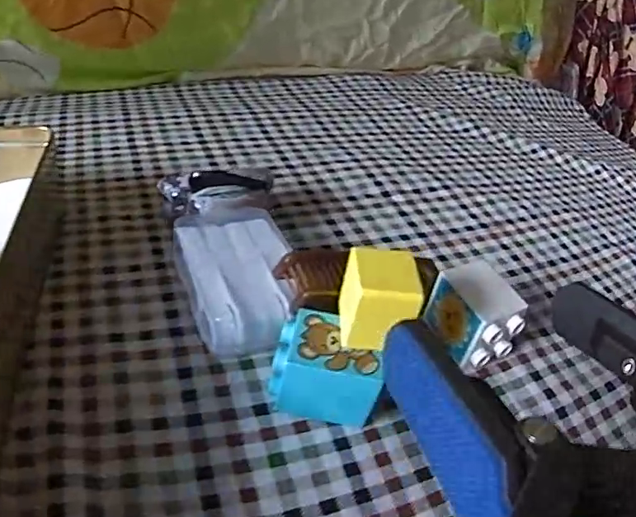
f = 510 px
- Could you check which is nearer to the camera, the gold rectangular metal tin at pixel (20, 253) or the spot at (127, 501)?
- the spot at (127, 501)
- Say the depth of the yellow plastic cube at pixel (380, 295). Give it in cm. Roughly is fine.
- ~18 centimetres
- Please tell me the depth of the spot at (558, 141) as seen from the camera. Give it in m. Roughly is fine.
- ~0.50 metres
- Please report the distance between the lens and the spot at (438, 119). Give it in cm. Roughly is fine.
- ~49 centimetres
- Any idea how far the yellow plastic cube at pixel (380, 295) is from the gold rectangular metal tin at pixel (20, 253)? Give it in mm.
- ~149 millimetres
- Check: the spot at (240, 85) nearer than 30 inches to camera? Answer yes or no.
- yes
